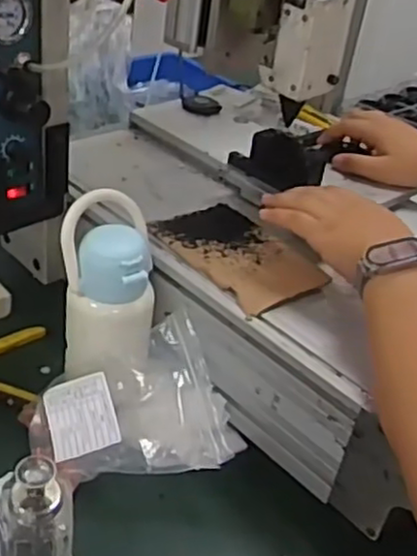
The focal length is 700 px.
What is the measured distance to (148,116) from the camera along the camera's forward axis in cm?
91.0

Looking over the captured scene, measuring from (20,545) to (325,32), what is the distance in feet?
1.648

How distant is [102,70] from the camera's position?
110.6 centimetres

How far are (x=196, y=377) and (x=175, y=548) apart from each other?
148mm

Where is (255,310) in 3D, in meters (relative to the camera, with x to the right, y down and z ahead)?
(0.040, 0.029, 0.615)

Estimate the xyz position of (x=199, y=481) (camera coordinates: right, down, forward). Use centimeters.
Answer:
(-0.9, 18.9, 64.4)

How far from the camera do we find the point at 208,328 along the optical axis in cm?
64.3

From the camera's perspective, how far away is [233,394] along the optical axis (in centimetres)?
65.0

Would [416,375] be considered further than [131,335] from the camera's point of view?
No

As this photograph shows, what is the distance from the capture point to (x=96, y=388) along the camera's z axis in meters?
0.637

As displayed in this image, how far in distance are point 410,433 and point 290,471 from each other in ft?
0.557

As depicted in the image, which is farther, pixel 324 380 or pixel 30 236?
pixel 30 236

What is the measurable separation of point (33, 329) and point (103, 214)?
0.161 meters

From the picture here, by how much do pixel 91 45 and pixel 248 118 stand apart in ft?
0.988

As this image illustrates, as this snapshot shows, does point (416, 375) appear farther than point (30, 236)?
No

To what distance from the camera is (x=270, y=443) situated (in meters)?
0.640

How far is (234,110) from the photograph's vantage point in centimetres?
96.4

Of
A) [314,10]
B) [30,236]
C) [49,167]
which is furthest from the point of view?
[30,236]

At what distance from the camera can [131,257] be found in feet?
2.013

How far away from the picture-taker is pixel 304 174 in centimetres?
71.5

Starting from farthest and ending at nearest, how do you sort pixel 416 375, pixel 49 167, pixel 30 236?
pixel 30 236 → pixel 49 167 → pixel 416 375

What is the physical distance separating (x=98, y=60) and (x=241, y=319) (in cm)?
65.2

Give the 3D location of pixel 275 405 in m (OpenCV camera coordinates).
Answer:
(0.058, 0.112, 0.616)
